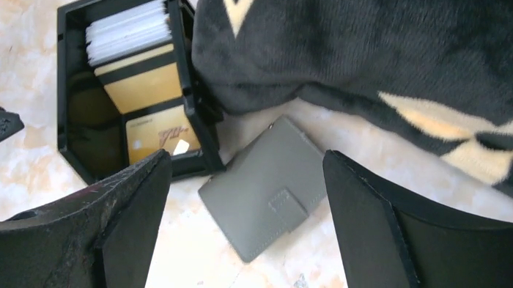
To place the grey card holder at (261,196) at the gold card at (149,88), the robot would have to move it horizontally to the left in the image.
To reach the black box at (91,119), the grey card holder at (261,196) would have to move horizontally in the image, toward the left.
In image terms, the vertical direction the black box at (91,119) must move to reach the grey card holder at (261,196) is down.
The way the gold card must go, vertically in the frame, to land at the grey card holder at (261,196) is down.
